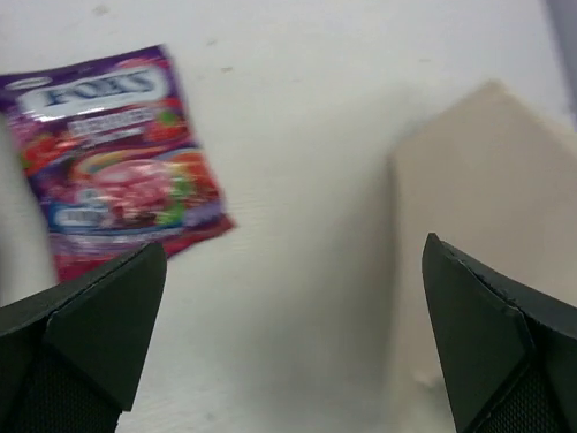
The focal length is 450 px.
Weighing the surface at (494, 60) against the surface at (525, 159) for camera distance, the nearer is the surface at (525, 159).
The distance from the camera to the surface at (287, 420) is 37.1 cm.
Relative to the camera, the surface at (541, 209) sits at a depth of 25.1 cm.
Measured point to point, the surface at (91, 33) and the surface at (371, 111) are 26.6 cm apart.
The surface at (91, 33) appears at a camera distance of 34.9 cm.
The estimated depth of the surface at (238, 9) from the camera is 41.0 cm.
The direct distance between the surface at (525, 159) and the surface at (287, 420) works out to 27.1 cm.
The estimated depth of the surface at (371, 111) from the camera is 46.1 cm.
